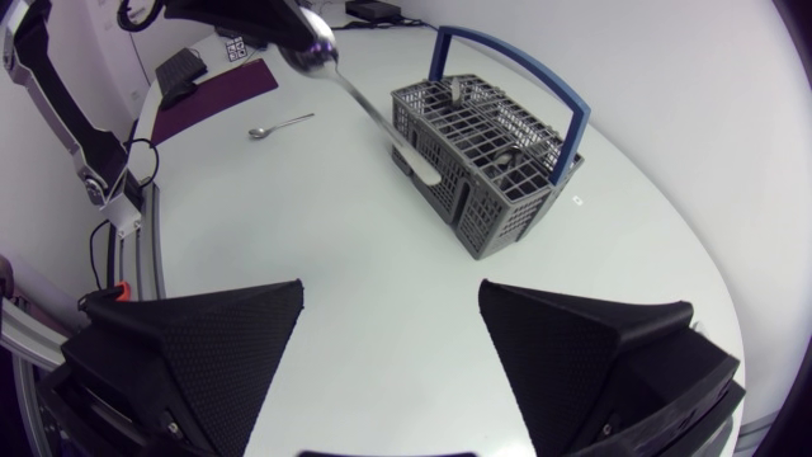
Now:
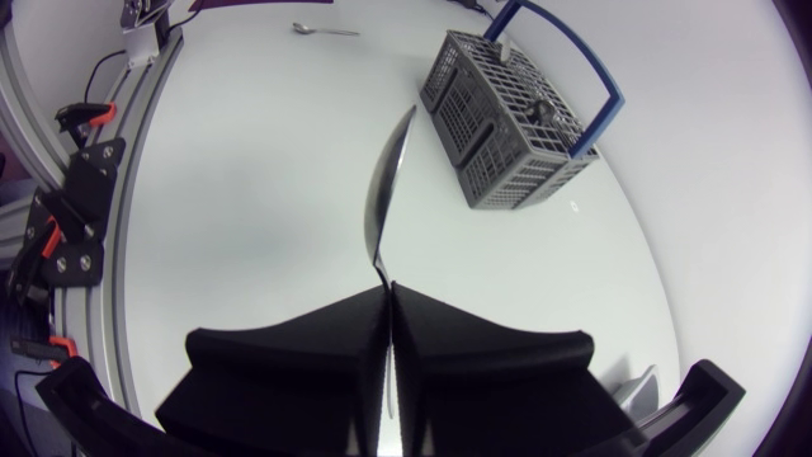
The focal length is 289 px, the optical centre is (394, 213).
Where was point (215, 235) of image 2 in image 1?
hidden
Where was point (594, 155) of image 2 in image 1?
[580, 159]
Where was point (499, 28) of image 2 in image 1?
[440, 63]
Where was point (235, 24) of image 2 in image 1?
[196, 149]
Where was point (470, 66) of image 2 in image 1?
[425, 128]
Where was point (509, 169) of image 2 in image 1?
[497, 222]
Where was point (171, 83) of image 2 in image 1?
[164, 236]
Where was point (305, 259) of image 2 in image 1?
[346, 369]
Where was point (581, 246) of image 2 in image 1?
[596, 240]
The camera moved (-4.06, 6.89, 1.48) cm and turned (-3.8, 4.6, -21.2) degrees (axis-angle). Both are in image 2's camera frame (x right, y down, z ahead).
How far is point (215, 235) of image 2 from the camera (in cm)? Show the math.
Same point in image 1: hidden, so can't triangulate
Depth ≈ 23.1 cm
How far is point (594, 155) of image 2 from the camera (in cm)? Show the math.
Same point in image 1: (580, 159)
Lens distortion: too large to triangulate
Depth ≈ 28.3 cm
